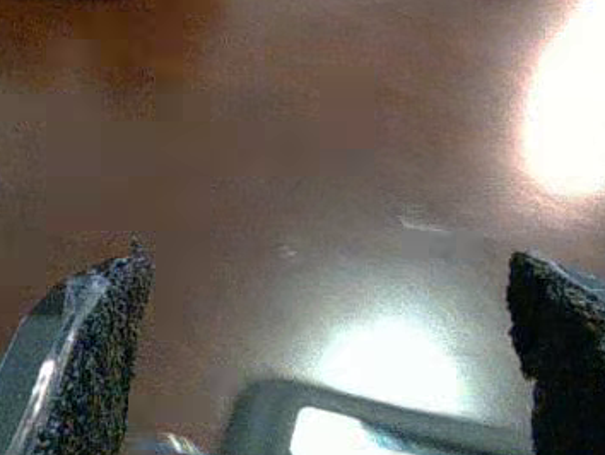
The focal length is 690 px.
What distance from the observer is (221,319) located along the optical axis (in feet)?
0.588

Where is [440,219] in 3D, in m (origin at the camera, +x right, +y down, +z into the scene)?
(0.041, -0.002, 0.209)

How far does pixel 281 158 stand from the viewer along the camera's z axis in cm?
22.5

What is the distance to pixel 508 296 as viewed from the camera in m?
0.117

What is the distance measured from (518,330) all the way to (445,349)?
0.200ft

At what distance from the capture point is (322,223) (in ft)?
0.678

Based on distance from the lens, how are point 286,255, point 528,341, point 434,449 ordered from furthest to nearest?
point 286,255 → point 434,449 → point 528,341

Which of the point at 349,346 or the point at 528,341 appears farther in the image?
the point at 349,346

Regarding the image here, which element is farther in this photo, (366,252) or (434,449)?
(366,252)

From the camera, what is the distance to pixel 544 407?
0.102 m

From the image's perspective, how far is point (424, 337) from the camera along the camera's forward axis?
176 millimetres

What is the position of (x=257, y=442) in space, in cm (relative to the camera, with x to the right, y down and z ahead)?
(-1.0, 4.6, 15.0)

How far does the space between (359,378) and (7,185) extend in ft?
0.410

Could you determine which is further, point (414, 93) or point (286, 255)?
point (414, 93)

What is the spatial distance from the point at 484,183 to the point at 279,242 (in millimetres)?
70

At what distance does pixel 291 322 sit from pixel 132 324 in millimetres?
76

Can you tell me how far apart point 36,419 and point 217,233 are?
0.132 meters

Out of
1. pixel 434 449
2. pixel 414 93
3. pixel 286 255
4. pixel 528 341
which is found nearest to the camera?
pixel 528 341

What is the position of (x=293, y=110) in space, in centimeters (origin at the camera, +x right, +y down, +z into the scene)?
(-0.3, -4.2, 24.5)

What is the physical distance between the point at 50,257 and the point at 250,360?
0.067 m

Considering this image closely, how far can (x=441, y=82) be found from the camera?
262 millimetres

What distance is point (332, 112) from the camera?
245 mm

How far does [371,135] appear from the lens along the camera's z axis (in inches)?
9.32
